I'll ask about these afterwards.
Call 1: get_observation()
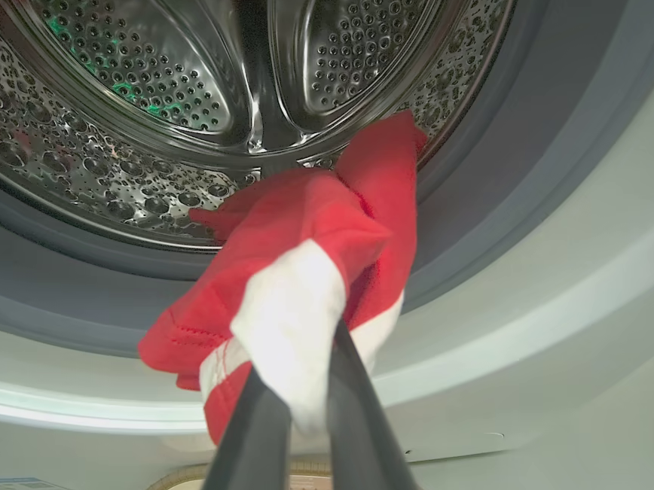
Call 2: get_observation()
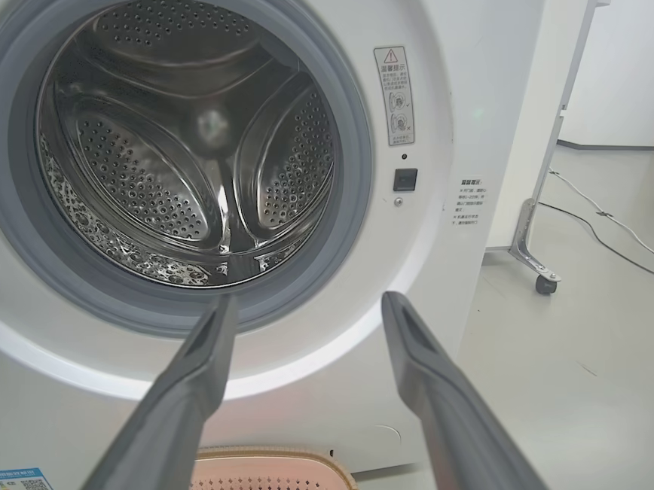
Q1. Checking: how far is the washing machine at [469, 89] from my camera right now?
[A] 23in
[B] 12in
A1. [B]

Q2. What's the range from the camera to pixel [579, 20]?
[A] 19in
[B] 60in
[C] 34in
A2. [C]

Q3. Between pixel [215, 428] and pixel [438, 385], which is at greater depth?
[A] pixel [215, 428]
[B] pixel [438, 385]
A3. [A]

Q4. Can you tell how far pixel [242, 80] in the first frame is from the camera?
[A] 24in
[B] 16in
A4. [B]

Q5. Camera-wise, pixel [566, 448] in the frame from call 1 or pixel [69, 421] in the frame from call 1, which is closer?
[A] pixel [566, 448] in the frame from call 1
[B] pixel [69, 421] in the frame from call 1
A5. [B]

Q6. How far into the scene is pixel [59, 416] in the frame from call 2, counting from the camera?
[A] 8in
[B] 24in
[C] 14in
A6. [C]

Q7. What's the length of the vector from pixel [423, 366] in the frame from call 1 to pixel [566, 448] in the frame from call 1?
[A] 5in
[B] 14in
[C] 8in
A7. [B]

